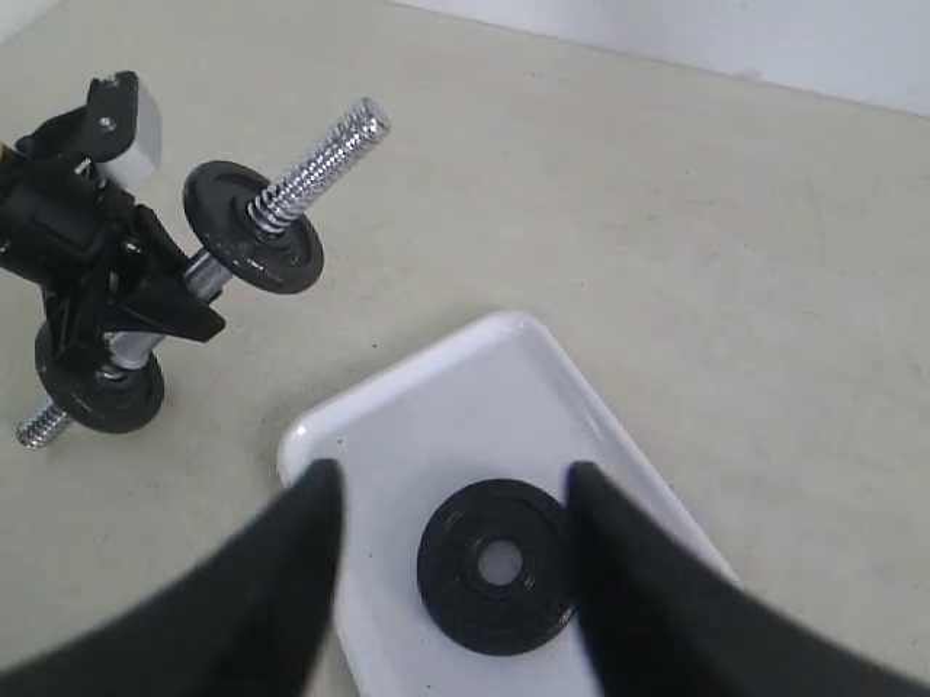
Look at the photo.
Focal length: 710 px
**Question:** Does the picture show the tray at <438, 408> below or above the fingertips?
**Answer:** In the picture, the tray at <438, 408> is above the fingertips.

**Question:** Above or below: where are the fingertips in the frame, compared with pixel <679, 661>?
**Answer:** The fingertips appear above pixel <679, 661> in the frame.

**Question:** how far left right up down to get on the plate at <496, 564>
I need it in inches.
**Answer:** 0.9 inches right and 7.8 inches down, then it's aligned.

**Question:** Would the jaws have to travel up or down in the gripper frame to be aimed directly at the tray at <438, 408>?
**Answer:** To aim directly at the tray at <438, 408>, the end effector must shift, in its own frame, down.

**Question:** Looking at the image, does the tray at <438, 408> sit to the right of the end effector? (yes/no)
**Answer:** no

